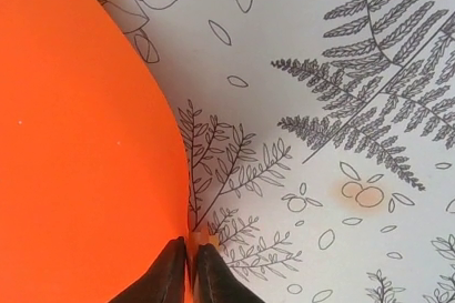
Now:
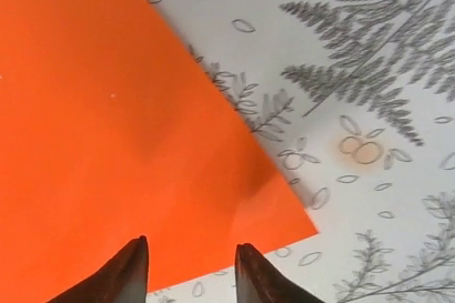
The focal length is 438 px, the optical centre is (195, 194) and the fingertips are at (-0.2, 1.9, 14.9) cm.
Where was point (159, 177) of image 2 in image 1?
[168, 218]
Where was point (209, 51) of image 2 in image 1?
[207, 105]
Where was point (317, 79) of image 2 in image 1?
[313, 128]
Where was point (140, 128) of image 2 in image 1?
[148, 174]
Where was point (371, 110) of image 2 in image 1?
[369, 156]
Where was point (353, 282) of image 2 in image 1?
out of view
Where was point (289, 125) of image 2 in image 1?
[289, 171]
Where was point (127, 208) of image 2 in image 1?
[141, 246]
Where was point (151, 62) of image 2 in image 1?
[154, 115]
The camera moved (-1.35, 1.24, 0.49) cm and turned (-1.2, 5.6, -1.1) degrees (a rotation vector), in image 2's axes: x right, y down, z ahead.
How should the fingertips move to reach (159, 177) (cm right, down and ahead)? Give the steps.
Same point in image 1: (168, 218)
Lens distortion: small
Corrected for the turn = (168, 218) rotated by (1.2, -5.6, 1.1) degrees = (124, 208)
Parallax in x = 124 - 159 = -35 px
Pixels from centre = 124 - 195 = -71 px
Depth = (focal length × move right - pixels from centre × move ahead) / parallax = (438 × (-1.35) - (-71) × 0.49) / (-35) = (-591.3 - (-34.79)) / (-35) = -556.51 / (-35) = 15.9 cm
Right of the camera = (x - centre x) × depth / focal length = (159 - 195) × 15.9 / 438 = -1.3 cm
Down from the camera = (y - centre y) × depth / focal length = (177 - 194) × 15.9 / 438 = -0.6 cm
From the fingertips = (right, down, depth) - fingertips = (-1.3, -0.6, 15.9) - (-0.2, 1.9, 14.9) = (-1.1, -2.5, 1.0) cm
Is that point where the fingertips would close? no
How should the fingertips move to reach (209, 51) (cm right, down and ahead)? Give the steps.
Same point in image 1: (207, 105)
Lens distortion: small
Corrected for the turn = (207, 105) rotated by (1.2, -5.6, 1.1) degrees = (166, 95)
Parallax in y = 95 - 51 = 44 px
Pixels from centre = 95 - 194 = -99 px
Depth = (focal length × move down - pixels from centre × move ahead) / parallax = (438 × 1.24 - (-99) × 0.49) / 44 = (543.12 - (-48.51)) / 44 = 591.63 / 44 = 13.4 cm
Right of the camera = (x - centre x) × depth / focal length = (209 - 195) × 13.4 / 438 = 0.4 cm
Down from the camera = (y - centre y) × depth / focal length = (51 - 194) × 13.4 / 438 = -4.4 cm
From the fingertips = (right, down, depth) - fingertips = (0.4, -4.4, 13.4) - (-0.2, 1.9, 14.9) = (0.6, -6.3, -1.5) cm
Is that point where the fingertips would close? no
